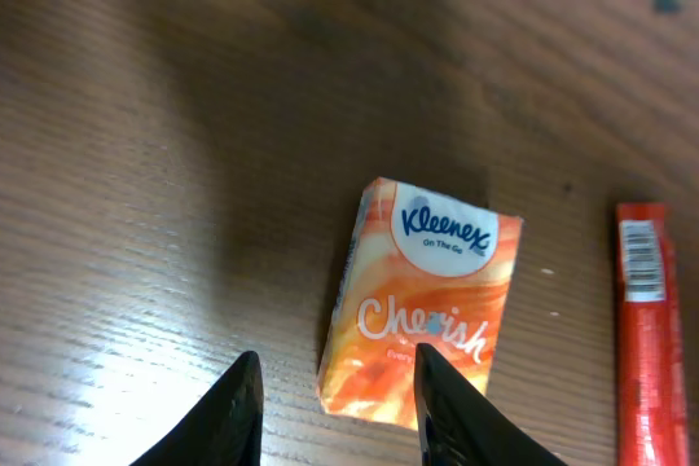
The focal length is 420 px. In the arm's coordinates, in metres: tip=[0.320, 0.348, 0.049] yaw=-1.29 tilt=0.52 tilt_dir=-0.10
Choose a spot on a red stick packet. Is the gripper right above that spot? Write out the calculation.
Red stick packet: at (653, 445)
Going straight down, the gripper lands at: (296, 336)
Offset right in the picture ≈ 0.143 m
Offset up in the picture ≈ -0.048 m
Picture right, in the arm's axes = (cos(yaw), sin(yaw)) = (cos(-1.29), sin(-1.29)) = (0.277, -0.961)
Picture up, in the arm's axes = (-sin(yaw), cos(yaw)) = (0.961, 0.277)
Move = offset right × picture right + offset up × picture up = 0.143 × (0.277, -0.961) + (-0.048) × (0.961, 0.277) = (-0.007, -0.151) m
Goal = tip + move = (0.320, 0.348) + (-0.007, -0.151) = (0.313, 0.197) m
Distance to move = √((-0.007)² + (-0.151)²) = 0.151 m
Lined up (within 0.02 m)? 0.151 ≥ 0.02, so no
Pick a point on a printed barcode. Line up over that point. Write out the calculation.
Printed barcode: at (638, 237)
Going straight down, the gripper lands at: (296, 336)
Offset right in the picture ≈ 0.137 m
Offset up in the picture ≈ 0.036 m
Picture right, in the arm's axes = (cos(yaw), sin(yaw)) = (cos(-1.29), sin(-1.29)) = (0.277, -0.961)
Picture up, in the arm's axes = (-sin(yaw), cos(yaw)) = (0.961, 0.277)
Move = offset right × picture right + offset up × picture up = 0.137 × (0.277, -0.961) + 0.036 × (0.961, 0.277) = (0.073, -0.122) m
Goal = tip + move = (0.320, 0.348) + (0.073, -0.122) = (0.393, 0.226) m
Distance to move = √(0.073² + (-0.122)²) = 0.142 m
Lined up before the move (within 0.02 m)? 0.142 ≥ 0.02, so no
